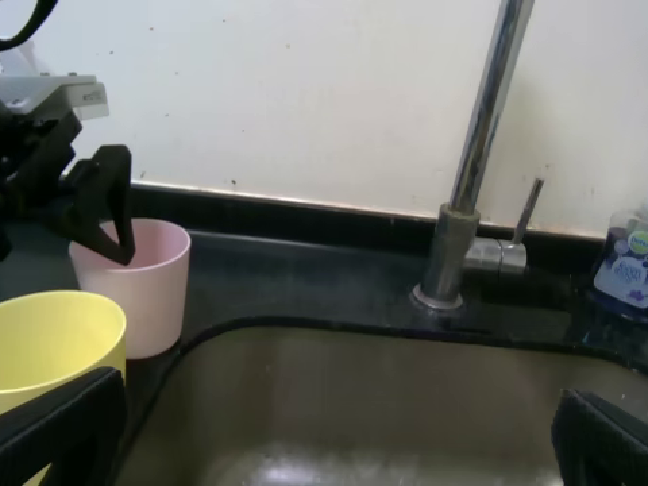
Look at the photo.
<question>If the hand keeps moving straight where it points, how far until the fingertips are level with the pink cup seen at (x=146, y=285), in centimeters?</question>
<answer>15.0</answer>
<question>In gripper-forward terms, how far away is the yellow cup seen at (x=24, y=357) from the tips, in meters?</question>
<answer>0.092</answer>
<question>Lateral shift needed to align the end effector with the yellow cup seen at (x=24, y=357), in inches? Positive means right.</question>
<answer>-7.3</answer>
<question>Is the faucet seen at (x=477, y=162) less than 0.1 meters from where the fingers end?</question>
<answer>No.</answer>
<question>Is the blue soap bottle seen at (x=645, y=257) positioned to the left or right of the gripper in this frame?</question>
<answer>right</answer>
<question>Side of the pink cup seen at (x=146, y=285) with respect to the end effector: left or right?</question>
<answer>left</answer>
